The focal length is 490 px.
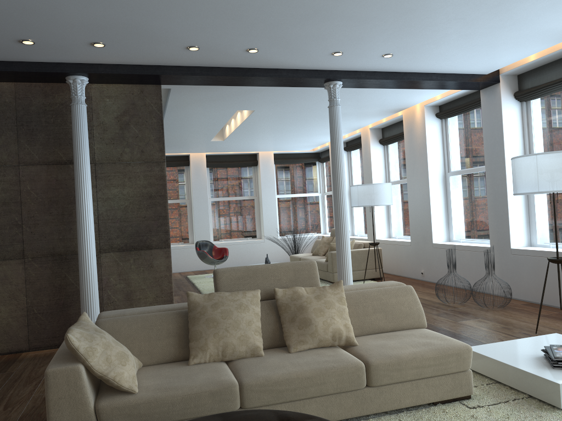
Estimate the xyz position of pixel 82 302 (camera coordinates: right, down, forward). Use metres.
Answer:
(-2.09, 0.97, 5.12)

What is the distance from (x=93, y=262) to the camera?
16.9ft

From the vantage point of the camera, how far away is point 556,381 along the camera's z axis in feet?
9.77

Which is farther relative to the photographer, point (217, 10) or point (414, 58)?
point (414, 58)

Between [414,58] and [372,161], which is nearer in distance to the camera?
[414,58]

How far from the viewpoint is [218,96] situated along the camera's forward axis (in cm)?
673

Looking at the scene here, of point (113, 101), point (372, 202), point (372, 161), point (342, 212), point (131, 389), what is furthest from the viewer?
point (372, 161)

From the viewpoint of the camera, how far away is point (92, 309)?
16.8 ft

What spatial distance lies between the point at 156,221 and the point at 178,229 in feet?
23.5

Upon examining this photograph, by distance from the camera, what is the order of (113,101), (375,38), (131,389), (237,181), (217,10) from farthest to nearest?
(237,181)
(113,101)
(375,38)
(217,10)
(131,389)

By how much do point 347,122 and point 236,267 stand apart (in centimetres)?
636

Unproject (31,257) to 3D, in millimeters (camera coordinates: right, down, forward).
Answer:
(-2689, 512, 5247)

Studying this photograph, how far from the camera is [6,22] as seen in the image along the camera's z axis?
395cm

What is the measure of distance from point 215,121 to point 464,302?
4.96 m

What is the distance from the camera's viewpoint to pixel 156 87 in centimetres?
566

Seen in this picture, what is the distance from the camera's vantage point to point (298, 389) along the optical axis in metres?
2.84

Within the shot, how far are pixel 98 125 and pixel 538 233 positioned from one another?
568 centimetres

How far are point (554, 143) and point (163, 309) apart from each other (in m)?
5.32

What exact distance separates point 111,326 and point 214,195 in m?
9.92

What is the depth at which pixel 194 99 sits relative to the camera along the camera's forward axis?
6829mm

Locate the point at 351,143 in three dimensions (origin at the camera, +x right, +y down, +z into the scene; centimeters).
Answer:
(170, -160, 1171)

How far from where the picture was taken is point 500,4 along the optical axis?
164 inches

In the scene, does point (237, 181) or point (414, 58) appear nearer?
point (414, 58)
